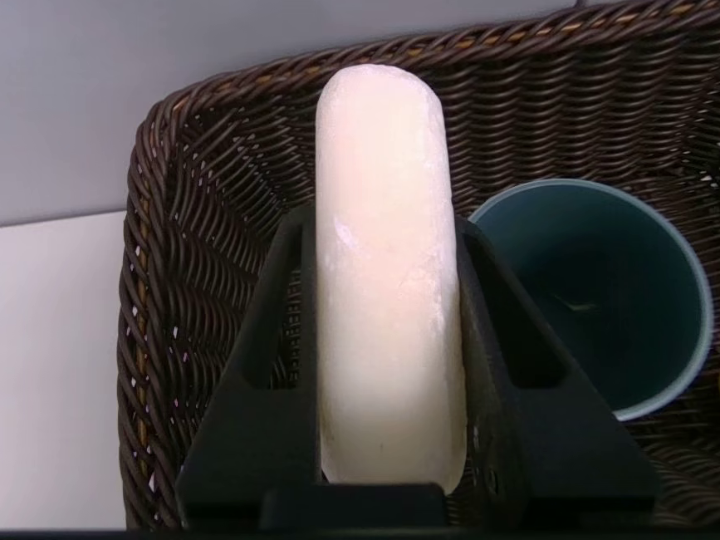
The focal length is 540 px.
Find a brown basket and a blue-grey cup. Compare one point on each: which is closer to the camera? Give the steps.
Brown basket: at (680, 96), depth ≈ 23.7 cm
Blue-grey cup: at (603, 262), depth ≈ 19.1 cm
Comparison: 19.1 < 23.7
Closer: blue-grey cup
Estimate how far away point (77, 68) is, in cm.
21.9
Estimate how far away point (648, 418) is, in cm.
23.6
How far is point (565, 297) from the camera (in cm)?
22.8
